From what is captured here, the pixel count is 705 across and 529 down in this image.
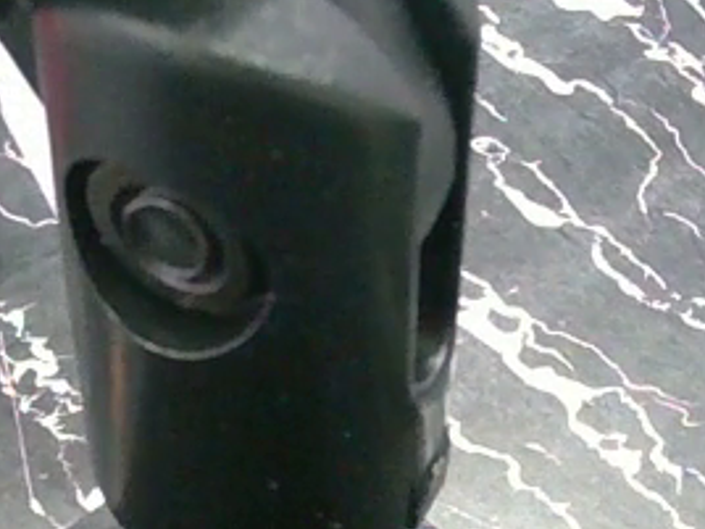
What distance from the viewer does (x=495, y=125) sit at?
0.465 metres

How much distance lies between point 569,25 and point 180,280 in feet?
1.528

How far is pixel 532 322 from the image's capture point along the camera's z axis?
1.328ft

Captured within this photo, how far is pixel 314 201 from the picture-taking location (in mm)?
58

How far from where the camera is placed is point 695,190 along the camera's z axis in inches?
17.49

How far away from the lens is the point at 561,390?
387 mm

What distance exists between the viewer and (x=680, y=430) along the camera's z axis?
379 millimetres

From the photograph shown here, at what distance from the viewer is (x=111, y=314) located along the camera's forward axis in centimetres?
6.4

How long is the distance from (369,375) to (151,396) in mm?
13

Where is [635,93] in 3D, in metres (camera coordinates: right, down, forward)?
(0.116, -0.070, 0.478)

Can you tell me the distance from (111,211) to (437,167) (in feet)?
0.058

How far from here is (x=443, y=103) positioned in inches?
2.52

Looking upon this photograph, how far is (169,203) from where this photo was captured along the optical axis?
0.189 ft

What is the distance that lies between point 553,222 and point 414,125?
381 millimetres

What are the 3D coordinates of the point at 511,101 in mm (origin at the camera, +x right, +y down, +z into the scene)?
(65, -67, 474)

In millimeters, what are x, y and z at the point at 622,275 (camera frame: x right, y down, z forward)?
(97, 4, 418)
